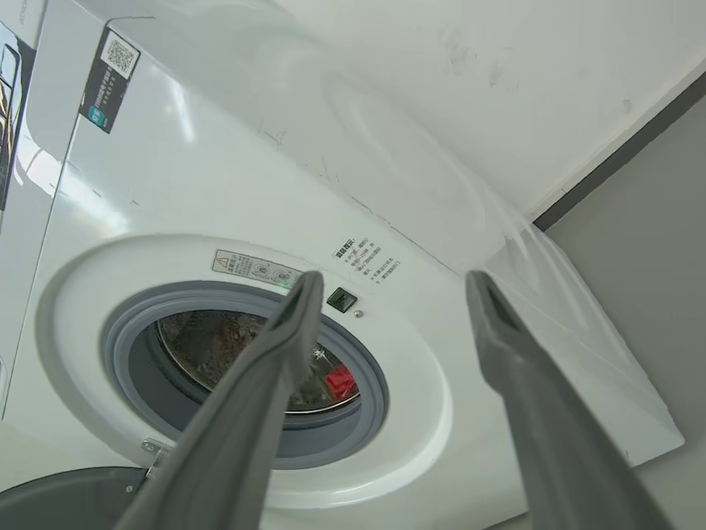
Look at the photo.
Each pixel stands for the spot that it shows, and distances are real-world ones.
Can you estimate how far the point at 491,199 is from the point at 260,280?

approx. 49.4 centimetres

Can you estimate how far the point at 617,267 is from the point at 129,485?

approx. 88.4 centimetres

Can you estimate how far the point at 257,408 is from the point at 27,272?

approx. 40.8 centimetres

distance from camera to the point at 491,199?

approx. 67.2 centimetres

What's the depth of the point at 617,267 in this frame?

approx. 65.9 centimetres

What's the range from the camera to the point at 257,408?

approx. 7.4 centimetres

